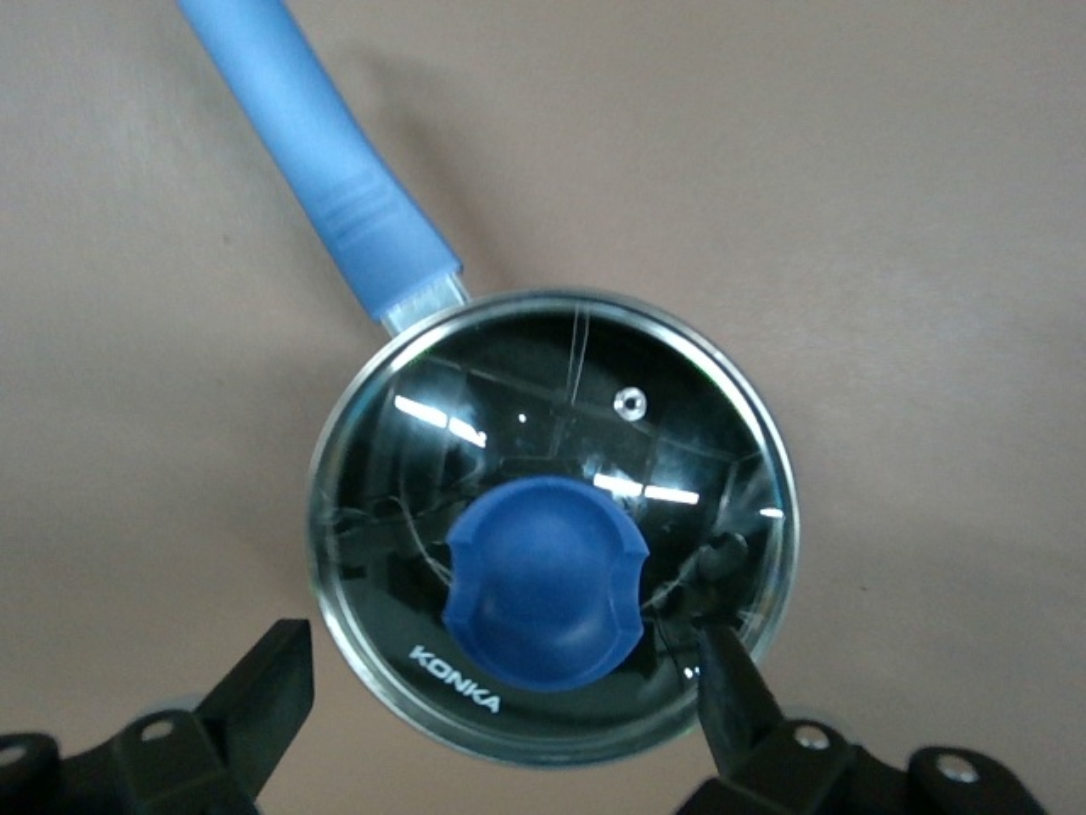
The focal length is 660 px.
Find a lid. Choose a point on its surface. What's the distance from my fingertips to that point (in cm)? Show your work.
Where the fingertips would meet: at (507, 663), depth ≈ 16.4 cm
Lid: at (540, 440), depth ≈ 22.4 cm
Forward = object depth - fingertip depth = 22.4 - 16.4 = 6.0 cm
Right of the fingertips ≈ 0.8 cm
Down from the fingertips ≈ -5.4 cm
Total distance = √(forward² + right² + down²) = √(6.0² + 0.8² + (-5.4)²) = 8.1 cm
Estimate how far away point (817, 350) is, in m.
0.305
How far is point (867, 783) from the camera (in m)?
0.101
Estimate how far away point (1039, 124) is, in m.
0.293
